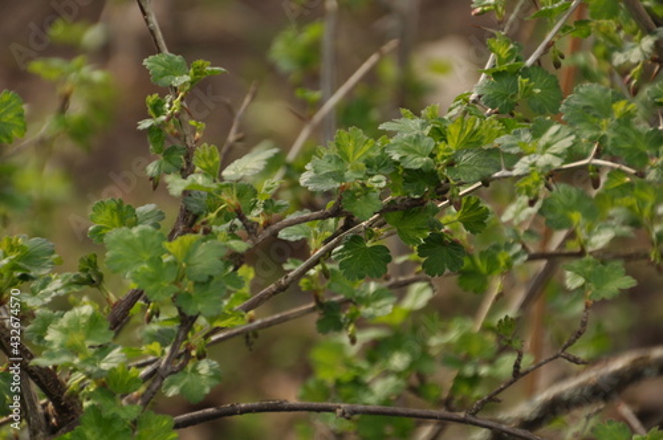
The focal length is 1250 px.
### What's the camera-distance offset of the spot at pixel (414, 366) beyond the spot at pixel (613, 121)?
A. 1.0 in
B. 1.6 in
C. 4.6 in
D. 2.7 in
C

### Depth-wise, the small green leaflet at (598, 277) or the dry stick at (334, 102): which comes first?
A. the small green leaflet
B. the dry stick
A

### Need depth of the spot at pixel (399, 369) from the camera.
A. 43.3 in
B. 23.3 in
B

